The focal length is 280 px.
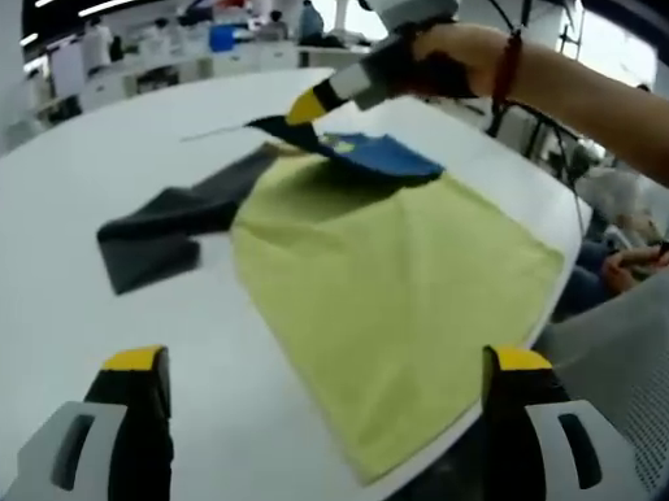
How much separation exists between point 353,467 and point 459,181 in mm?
399

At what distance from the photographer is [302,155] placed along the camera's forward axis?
0.40 m

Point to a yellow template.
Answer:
(404,286)

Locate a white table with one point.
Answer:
(14, 305)

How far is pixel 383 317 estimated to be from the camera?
223 millimetres

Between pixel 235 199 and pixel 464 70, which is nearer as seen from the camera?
pixel 464 70

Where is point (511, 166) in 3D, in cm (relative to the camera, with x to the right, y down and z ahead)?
(39.9, -18.0, 50.8)

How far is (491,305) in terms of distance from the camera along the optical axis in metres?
0.24

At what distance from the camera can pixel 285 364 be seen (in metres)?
0.19

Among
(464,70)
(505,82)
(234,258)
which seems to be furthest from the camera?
(234,258)

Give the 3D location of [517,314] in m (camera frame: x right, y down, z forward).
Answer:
(0.188, 0.068, 0.233)

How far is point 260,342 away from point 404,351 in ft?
0.36

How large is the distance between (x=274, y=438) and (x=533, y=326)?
0.26 m

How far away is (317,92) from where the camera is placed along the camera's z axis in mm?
200

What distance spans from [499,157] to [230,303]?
0.62 m

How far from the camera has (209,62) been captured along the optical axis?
5.650 feet

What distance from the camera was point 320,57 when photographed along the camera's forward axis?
269.5cm

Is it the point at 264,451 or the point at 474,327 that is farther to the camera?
the point at 474,327

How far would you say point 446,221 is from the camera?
0.33m
